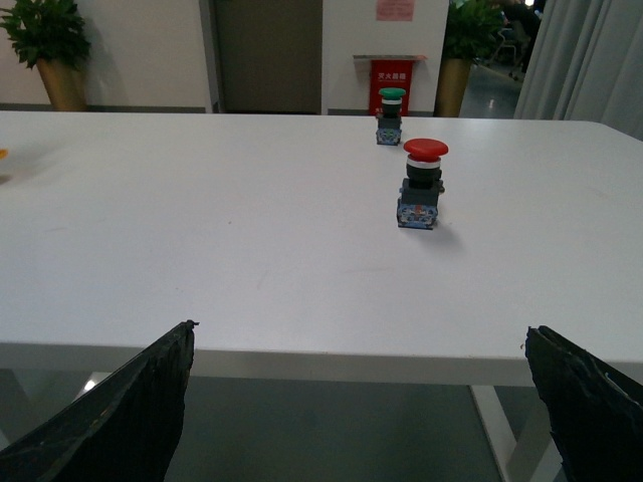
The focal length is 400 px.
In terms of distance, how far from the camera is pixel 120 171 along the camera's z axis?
0.501 m

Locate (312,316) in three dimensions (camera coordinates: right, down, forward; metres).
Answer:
(-0.006, 0.048, 0.274)

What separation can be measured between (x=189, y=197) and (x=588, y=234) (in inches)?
15.98

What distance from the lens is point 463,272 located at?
12.57 inches

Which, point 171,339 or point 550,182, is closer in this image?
point 171,339

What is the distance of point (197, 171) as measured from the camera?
50.3cm

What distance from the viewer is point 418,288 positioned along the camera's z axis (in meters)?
0.302

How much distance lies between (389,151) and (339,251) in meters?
0.275

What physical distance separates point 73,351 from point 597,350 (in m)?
0.333

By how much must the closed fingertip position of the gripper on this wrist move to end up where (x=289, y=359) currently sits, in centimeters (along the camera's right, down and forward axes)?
(-2.8, 4.9, 14.9)

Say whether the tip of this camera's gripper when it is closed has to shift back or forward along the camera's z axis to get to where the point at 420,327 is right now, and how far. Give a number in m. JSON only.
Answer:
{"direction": "forward", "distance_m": 0.166}

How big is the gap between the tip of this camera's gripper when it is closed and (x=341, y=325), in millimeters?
170

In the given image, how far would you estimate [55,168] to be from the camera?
20.00 inches

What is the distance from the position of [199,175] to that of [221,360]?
0.304 metres

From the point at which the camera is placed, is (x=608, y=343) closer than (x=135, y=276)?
Yes

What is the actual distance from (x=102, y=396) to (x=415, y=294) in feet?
0.817

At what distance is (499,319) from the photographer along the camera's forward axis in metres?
0.273

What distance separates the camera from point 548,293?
0.299 m

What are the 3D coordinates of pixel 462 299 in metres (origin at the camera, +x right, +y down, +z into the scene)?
(0.103, 0.039, 0.291)

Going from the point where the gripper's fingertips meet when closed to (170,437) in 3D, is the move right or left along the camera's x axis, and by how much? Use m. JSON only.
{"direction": "left", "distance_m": 0.042}

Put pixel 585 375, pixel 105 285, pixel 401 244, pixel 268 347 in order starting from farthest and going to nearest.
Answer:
1. pixel 401 244
2. pixel 105 285
3. pixel 268 347
4. pixel 585 375

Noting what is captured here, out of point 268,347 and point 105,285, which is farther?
point 105,285

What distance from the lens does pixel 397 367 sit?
249 millimetres

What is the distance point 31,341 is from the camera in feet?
0.833

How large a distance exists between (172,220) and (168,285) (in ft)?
0.362

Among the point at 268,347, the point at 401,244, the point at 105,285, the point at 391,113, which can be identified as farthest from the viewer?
the point at 391,113

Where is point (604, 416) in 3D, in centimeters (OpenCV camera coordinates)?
(5.3, 3.2, 7.5)
